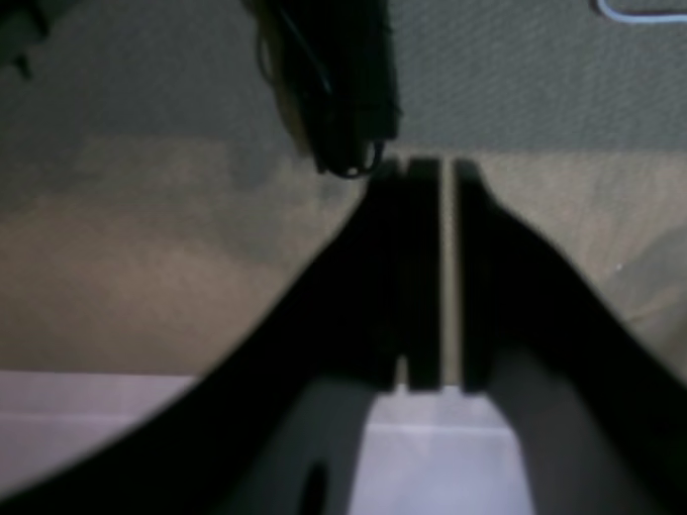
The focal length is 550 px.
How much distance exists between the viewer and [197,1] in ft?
1.82

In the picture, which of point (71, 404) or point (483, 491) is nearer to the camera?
point (483, 491)

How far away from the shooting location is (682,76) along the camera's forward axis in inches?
20.17

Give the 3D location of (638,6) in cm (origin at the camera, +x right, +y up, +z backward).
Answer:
(27.8, 23.9, -47.6)

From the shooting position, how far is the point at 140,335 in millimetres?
986

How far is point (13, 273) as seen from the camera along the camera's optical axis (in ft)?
2.96

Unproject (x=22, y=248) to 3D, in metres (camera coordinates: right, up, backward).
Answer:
(-0.435, 0.013, -0.859)

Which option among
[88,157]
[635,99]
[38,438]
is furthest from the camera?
[38,438]

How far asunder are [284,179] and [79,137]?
9.18 inches

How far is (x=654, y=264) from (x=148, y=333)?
0.79 metres

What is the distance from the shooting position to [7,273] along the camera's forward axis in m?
0.90

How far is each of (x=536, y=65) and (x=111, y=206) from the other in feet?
1.83

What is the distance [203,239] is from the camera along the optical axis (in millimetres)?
793

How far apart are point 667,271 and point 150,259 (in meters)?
0.72

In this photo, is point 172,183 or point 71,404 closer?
point 172,183

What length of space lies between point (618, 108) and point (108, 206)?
636 mm

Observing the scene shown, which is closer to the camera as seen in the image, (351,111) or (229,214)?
(351,111)

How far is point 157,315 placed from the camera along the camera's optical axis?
93.6cm

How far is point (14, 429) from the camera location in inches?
43.75

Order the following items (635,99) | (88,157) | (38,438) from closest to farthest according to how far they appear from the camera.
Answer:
(635,99), (88,157), (38,438)

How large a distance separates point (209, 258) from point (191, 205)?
9.9cm

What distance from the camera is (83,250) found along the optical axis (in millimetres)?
846

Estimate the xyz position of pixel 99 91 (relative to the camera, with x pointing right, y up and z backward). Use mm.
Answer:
(-256, 180, -647)
